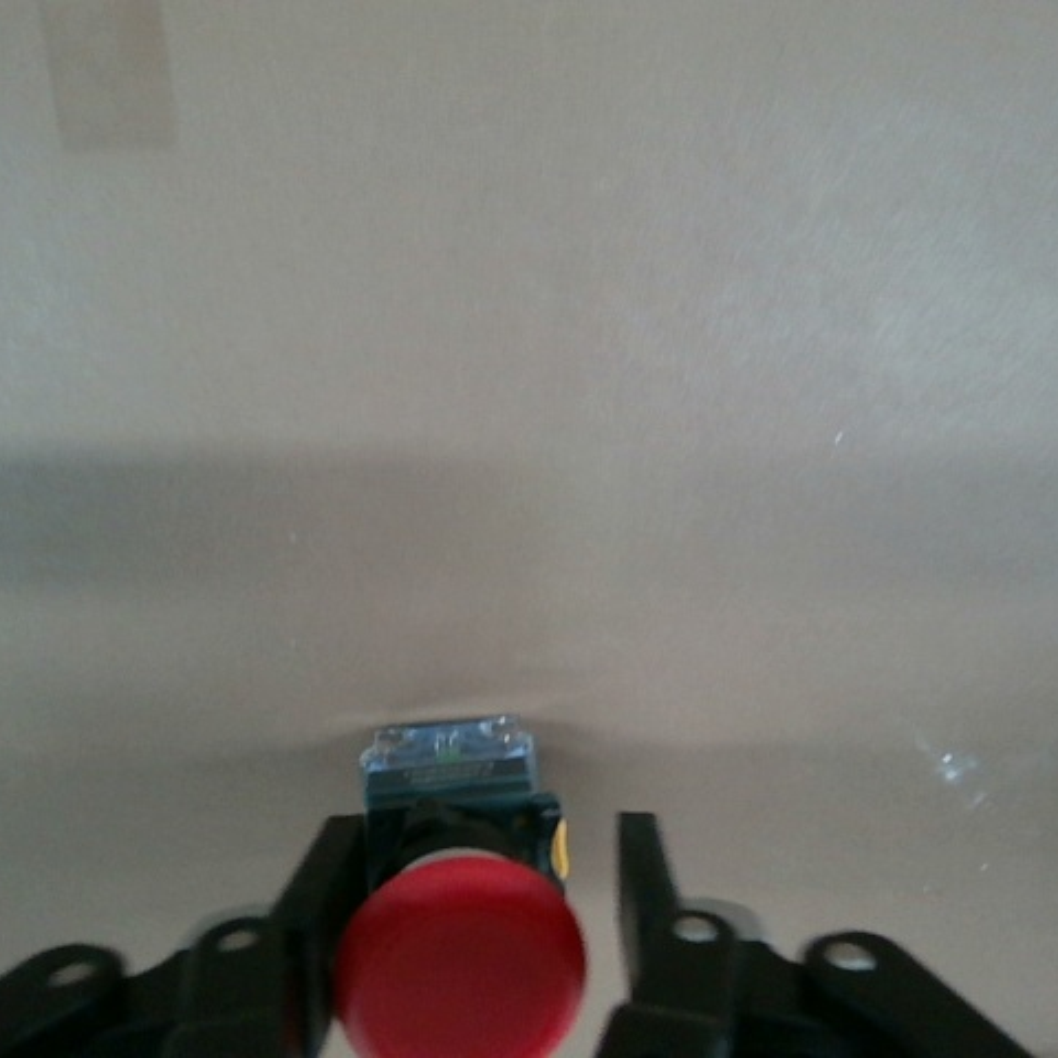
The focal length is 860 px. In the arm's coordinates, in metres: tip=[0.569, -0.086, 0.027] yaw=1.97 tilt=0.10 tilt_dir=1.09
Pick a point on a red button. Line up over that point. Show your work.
Red button: pixel (461, 957)
Going straight down, the gripper lands at: (493, 861)
Gap right in the image ~ -0.005 m
Gap up in the image ~ 0.005 m, ignoring height (the point only appears below the landing spot because of the viewpoint)
Image right, in the arm's axes = (cos(yaw), sin(yaw)) = (cos(1.97), sin(1.97)) = (-0.389, 0.921)
Image up, in the arm's axes = (-sin(yaw), cos(yaw)) = (-0.921, -0.389)
Move = gap right * image right + gap up * image up = -0.005 * (-0.389, 0.921) + 0.005 * (-0.921, -0.389) = (-0.003, -0.007) m
Goal = tip + move = (0.569, -0.086) + (-0.003, -0.007) = (0.566, -0.093) m
Length of the move = sqrt((-0.003)**2 + (-0.007)**2) = 0.008 m
Lined up to begin with (within 0.02 m)? 0.008 < 0.02, so yes
